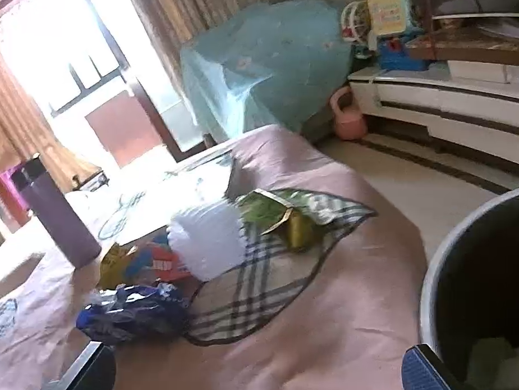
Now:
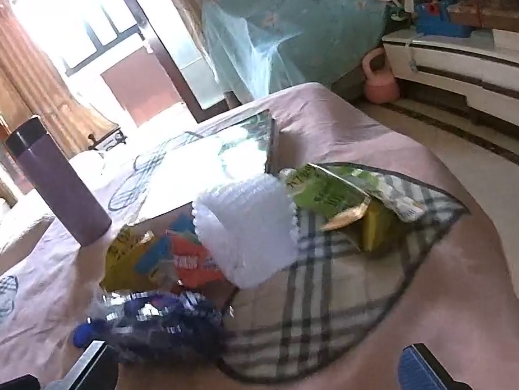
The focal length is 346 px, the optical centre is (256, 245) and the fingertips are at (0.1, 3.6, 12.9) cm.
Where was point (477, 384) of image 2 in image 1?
[363, 325]
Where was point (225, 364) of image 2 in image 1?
[190, 336]
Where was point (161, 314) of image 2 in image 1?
[144, 298]
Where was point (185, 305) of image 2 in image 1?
[161, 293]
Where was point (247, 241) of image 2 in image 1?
[207, 246]
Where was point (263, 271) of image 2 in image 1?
[219, 267]
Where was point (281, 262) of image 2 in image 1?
[233, 262]
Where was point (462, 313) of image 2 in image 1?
[357, 280]
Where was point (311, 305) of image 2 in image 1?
[253, 290]
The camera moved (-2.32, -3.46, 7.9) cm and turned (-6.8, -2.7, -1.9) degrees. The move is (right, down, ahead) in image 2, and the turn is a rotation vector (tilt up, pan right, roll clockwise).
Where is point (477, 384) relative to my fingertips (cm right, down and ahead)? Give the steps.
Match in image 1: (363, 325)
Lens distortion: too large to triangulate
Depth by eye ~ 12.1 cm
Right of the camera ~ 9.8 cm
Down from the camera ~ 6.1 cm
From the fingertips = (right, down, depth) - fingertips = (9.8, 6.1, 12.1) - (0.1, 3.6, 12.9) = (9.7, 2.5, -0.8) cm
If I closed now, would that point be between the fingertips? no
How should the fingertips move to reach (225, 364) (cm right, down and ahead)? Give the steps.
Match in image 1: (190, 336)
Lens distortion: small
Corrected for the turn = (190, 336) rotated by (6.8, 2.7, 1.9) degrees = (206, 291)
Parallax in y = 291 - 364 = -73 px
Pixels from centre = 291 - 245 = 46 px
Depth = (focal length * move down - pixels from centre * move ahead) / parallax = (346 * (-3.46) - 46 * 7.9) / (-73) = (-1197.16 - 363.4) / (-73) = -1560.56 / (-73) = 21.4 cm
Right of the camera ~ -2.0 cm
Down from the camera ~ 7.7 cm
From the fingertips = (right, down, depth) - fingertips = (-2.0, 7.7, 21.4) - (0.1, 3.6, 12.9) = (-2.1, 4.1, 8.5) cm
If I closed now, would that point be between the fingertips? no
